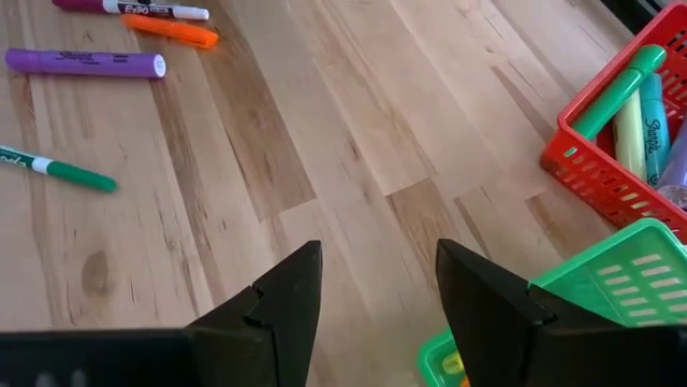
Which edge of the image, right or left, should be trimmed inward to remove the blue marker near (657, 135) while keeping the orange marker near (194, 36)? right
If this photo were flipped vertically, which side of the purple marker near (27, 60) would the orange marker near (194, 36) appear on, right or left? right
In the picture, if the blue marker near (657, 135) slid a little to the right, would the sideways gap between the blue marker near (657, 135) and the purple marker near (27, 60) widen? yes
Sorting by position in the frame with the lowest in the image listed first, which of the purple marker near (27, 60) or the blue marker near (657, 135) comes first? the blue marker
